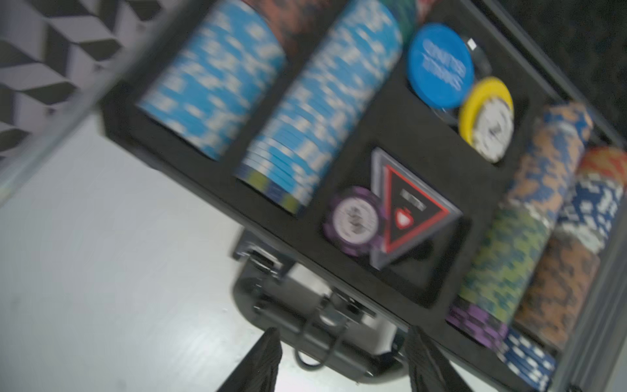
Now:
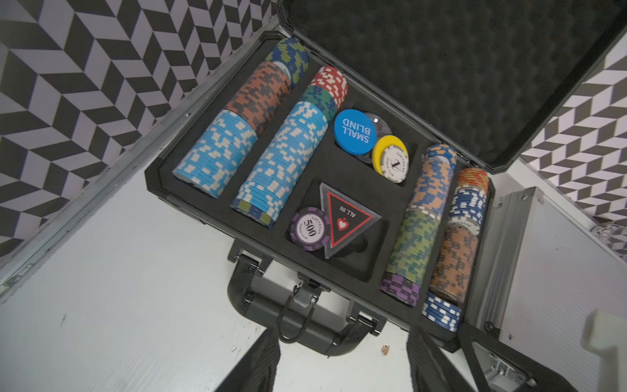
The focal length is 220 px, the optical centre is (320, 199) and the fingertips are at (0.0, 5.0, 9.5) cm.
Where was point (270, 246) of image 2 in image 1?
[294, 245]
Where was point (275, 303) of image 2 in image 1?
[296, 314]
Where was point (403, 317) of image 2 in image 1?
[469, 359]
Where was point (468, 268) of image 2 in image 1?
[580, 305]
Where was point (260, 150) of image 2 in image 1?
[285, 82]
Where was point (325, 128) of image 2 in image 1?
[397, 54]
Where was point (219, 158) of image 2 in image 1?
[217, 90]
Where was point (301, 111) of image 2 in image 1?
[364, 17]
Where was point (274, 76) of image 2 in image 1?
out of view
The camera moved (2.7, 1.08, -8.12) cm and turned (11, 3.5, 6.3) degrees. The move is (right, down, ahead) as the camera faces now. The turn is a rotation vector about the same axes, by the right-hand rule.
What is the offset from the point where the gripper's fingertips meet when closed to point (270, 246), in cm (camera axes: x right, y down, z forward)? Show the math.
Same point in image 1: (294, 245)
Lens distortion: small
With the camera's turn undone = (294, 245) rotated by (-11, -3.5, -6.3) degrees = (286, 296)
Disparity in y = 296 - 246 = 50 px
Pixels from centre = 296 - 199 = 97 px
Depth = (focal length · move down - pixels from centre · move ahead) / disparity = (220 · 1.08 - 97 · (-8.12)) / 50 = (237.6 - (-787.64)) / 50 = 1025.24 / 50 = 20.5 cm
Right of the camera ≈ -4.7 cm
Down from the camera ≈ 4.1 cm
From the fingertips = (right, down, depth) - fingertips = (-4.7, 4.1, 20.5) - (0.0, 5.0, 9.5) = (-4.7, -0.9, 11.0) cm
Between the fingers? no
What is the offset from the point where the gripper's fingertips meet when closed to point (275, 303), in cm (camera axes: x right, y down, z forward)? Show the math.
Same point in image 1: (296, 314)
Lens distortion: small
With the camera's turn undone = (296, 314) rotated by (-11, -3.5, -6.3) degrees = (295, 379)
Disparity in y = 379 - 303 = 76 px
Pixels from centre = 379 - 199 = 180 px
Depth = (focal length · move down - pixels from centre · move ahead) / disparity = (220 · 1.08 - 180 · (-8.12)) / 76 = (237.6 - (-1461.6)) / 76 = 1699.2 / 76 = 22.4 cm
Right of the camera ≈ -4.6 cm
Down from the camera ≈ 9.9 cm
From the fingertips = (right, down, depth) - fingertips = (-4.6, 9.9, 22.4) - (0.0, 5.0, 9.5) = (-4.6, 4.9, 12.9) cm
Between the fingers? no
